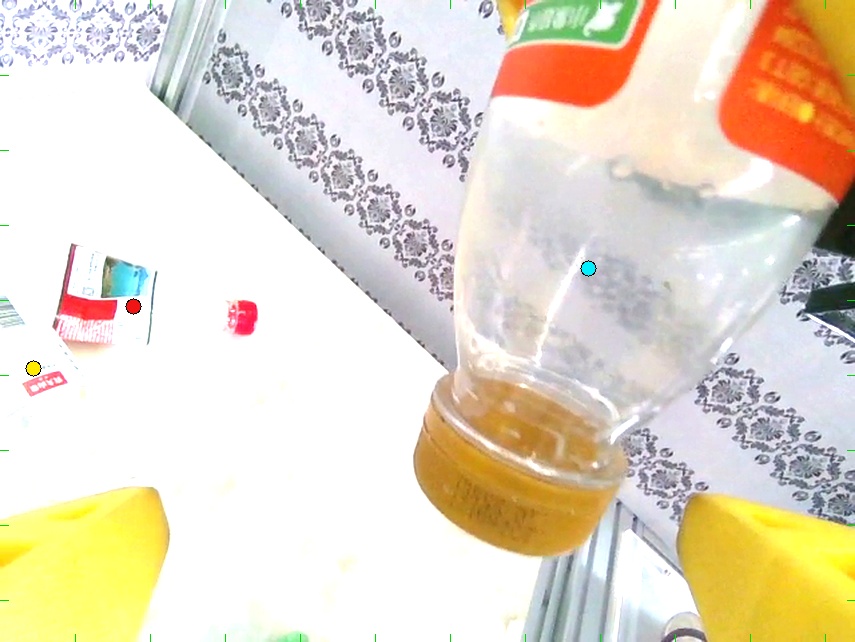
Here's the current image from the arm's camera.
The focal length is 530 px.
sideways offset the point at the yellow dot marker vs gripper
Left by 23.4 centimetres.
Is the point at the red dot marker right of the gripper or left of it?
Left.
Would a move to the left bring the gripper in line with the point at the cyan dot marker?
No.
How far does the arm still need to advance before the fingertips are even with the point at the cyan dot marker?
0.9 centimetres.
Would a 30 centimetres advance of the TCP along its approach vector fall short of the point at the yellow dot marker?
No.
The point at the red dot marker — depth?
40.7 centimetres.
